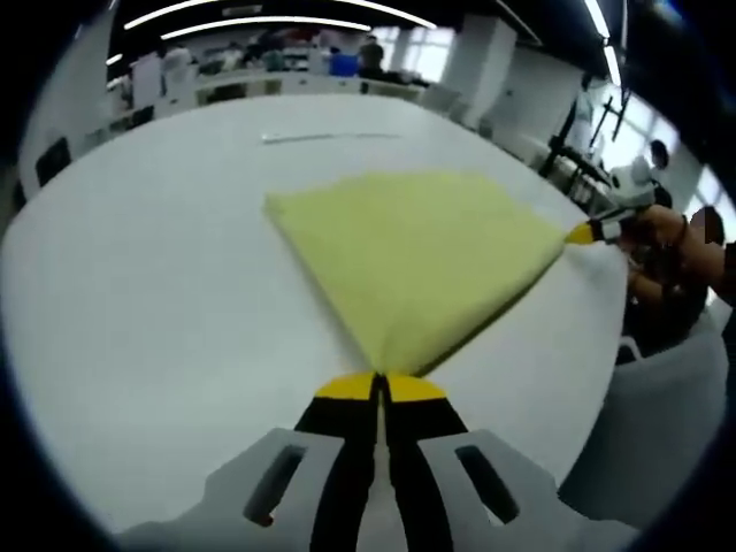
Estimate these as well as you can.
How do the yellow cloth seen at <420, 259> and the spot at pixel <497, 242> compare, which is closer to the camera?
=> The yellow cloth seen at <420, 259>.
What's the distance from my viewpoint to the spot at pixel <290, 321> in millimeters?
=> 151 millimeters.
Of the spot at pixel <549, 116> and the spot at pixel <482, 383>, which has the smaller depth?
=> The spot at pixel <482, 383>.
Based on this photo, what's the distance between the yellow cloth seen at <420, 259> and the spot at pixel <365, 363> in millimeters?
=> 97 millimeters.
